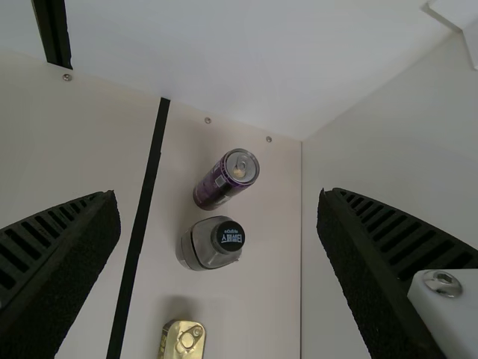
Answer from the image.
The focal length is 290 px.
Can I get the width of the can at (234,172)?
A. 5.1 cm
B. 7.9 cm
A
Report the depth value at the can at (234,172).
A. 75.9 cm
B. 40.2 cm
B
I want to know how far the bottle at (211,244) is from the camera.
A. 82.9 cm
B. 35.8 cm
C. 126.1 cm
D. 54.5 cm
B
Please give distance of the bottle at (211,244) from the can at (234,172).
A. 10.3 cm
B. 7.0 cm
A
